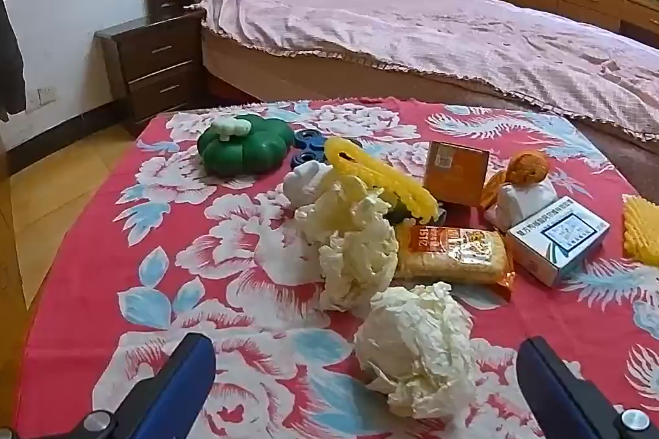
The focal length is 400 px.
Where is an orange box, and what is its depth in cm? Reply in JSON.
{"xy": [456, 173], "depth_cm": 28.4}
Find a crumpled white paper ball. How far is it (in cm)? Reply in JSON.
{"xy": [416, 350], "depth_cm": 17.3}
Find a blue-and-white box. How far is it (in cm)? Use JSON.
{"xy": [556, 241], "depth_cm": 26.3}
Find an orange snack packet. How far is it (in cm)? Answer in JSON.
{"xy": [456, 254], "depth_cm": 24.9}
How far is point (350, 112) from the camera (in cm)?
46.6
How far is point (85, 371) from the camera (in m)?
0.184
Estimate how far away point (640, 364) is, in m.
0.202
